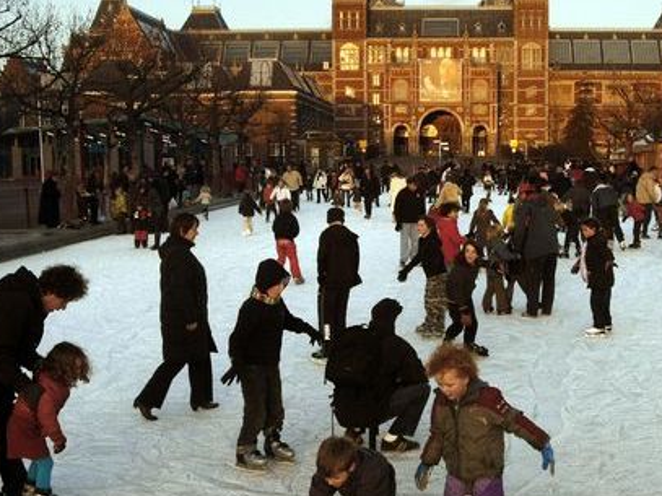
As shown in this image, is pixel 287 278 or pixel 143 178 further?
pixel 143 178

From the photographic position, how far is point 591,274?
962 cm

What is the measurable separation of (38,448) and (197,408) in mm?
2359

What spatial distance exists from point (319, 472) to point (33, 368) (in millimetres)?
1649

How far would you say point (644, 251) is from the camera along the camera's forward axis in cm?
1774

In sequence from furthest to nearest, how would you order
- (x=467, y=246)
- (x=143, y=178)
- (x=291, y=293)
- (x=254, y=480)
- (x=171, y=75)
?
(x=171, y=75) → (x=143, y=178) → (x=291, y=293) → (x=467, y=246) → (x=254, y=480)

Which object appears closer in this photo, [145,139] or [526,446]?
[526,446]

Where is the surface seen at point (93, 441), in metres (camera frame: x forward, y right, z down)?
(6.30, -1.36, 1.11)

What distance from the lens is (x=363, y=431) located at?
5.65m

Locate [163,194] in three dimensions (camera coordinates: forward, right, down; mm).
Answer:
(20043, -3034, -971)

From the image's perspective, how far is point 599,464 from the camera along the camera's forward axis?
5.66 meters

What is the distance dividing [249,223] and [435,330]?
40.2 ft

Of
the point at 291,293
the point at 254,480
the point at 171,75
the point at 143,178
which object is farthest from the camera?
the point at 171,75

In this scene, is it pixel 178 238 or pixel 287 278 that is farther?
pixel 178 238

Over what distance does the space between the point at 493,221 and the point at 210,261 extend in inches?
234

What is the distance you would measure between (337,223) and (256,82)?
209 ft

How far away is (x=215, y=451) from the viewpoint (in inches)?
237

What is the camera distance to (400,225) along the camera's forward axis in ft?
48.3

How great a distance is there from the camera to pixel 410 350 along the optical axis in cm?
566

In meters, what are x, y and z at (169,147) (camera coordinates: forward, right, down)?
(42.18, -6.13, -3.84)

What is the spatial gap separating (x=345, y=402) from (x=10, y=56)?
1751 centimetres

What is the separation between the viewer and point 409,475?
550 cm

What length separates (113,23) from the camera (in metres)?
62.9
